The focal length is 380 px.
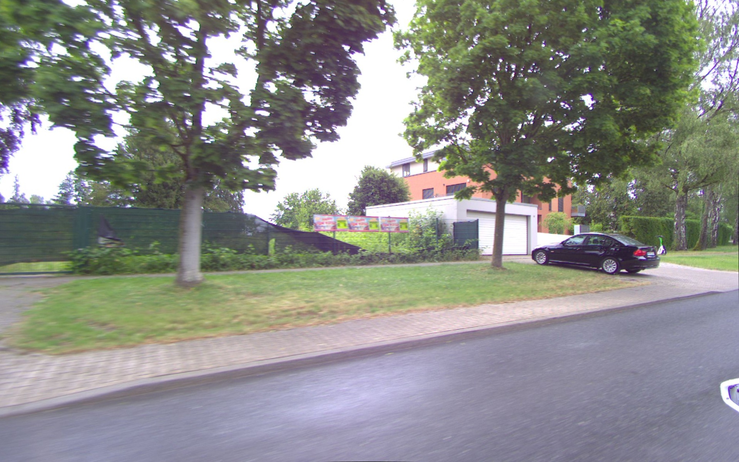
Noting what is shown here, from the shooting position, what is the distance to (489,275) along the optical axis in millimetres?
10943

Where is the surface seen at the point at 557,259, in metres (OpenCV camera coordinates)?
(7.86, 1.07, 16.13)

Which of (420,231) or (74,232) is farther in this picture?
(420,231)

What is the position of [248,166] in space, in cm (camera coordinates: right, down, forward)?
(-214, -112, 651)

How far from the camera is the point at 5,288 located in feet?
24.9

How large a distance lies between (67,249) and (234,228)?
14.6 feet

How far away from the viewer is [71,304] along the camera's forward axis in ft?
20.4

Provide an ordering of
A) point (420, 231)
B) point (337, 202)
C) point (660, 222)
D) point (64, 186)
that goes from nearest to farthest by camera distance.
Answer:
point (420, 231) < point (660, 222) < point (337, 202) < point (64, 186)

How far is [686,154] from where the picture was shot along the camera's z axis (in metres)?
22.2

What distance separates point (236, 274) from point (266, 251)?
11.5ft

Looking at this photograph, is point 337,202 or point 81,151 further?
point 337,202

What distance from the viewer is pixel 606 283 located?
34.1 ft

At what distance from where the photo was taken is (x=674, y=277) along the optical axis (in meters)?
11.7

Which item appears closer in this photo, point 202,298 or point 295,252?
point 202,298

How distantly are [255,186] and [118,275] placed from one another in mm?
3917

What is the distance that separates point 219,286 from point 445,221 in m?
14.4

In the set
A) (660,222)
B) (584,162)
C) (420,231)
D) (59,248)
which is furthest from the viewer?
(660,222)

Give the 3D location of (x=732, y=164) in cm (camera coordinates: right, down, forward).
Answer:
(1868, -347, 1965)

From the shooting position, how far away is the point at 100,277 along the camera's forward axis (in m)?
8.72

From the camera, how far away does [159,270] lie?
10.8 metres

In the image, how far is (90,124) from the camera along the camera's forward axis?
6126 mm

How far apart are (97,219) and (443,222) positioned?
15.0 metres

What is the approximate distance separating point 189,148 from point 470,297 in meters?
5.99
